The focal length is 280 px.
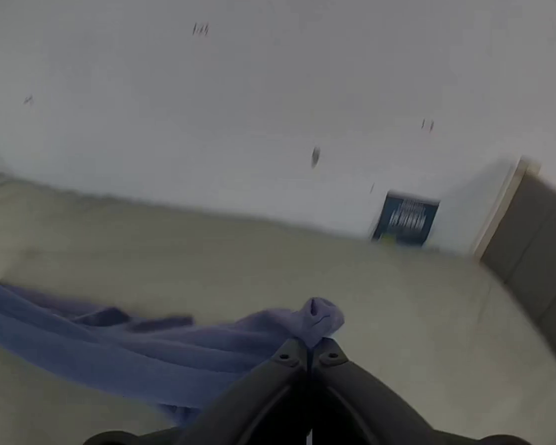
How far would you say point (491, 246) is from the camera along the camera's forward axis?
0.650 metres

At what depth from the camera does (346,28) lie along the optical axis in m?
0.499

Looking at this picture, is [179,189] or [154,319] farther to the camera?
[179,189]

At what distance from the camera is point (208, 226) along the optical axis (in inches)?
24.06

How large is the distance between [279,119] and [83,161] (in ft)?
1.840

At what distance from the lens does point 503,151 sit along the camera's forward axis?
568 millimetres

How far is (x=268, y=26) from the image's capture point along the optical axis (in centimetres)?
51.2

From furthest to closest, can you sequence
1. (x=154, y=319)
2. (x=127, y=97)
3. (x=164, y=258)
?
1. (x=127, y=97)
2. (x=164, y=258)
3. (x=154, y=319)

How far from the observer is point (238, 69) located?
0.555 meters

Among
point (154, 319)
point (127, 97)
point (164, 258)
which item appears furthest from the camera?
point (127, 97)

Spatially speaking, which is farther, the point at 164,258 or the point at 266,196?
the point at 266,196

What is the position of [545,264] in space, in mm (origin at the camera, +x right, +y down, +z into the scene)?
(618, 102, 455)

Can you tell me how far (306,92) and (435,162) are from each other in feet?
1.149

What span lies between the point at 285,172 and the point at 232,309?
13.59 inches

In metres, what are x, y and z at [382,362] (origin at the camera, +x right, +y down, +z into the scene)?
(0.148, 0.207, 0.365)

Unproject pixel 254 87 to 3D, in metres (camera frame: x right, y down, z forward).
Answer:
(-0.057, -0.290, 0.570)

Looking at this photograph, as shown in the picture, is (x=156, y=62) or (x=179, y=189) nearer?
(x=156, y=62)

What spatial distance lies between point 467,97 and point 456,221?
33.5cm

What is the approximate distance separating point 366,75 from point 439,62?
18.1 centimetres

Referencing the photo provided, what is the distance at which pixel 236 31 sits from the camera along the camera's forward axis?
52.1cm

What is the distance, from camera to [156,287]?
44.5 cm

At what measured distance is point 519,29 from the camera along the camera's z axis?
0.414 meters

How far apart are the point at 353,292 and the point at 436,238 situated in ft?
1.249
